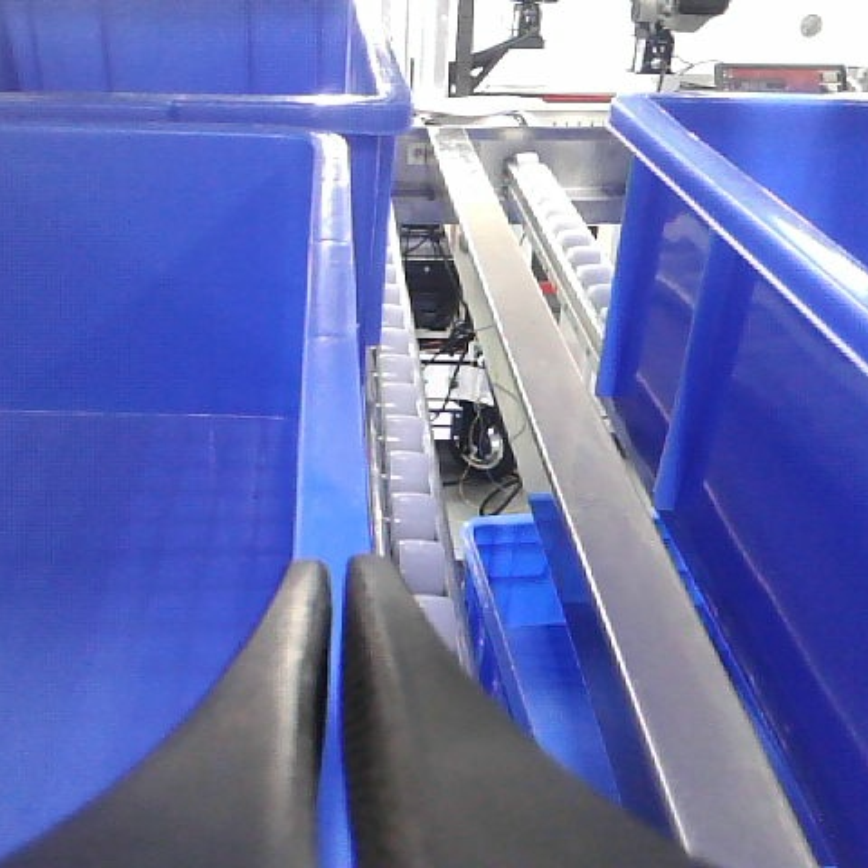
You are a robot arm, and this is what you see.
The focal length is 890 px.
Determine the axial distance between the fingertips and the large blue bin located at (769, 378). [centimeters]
20.6
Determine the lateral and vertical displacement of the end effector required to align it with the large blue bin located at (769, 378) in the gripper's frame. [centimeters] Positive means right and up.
(16.0, -4.4)
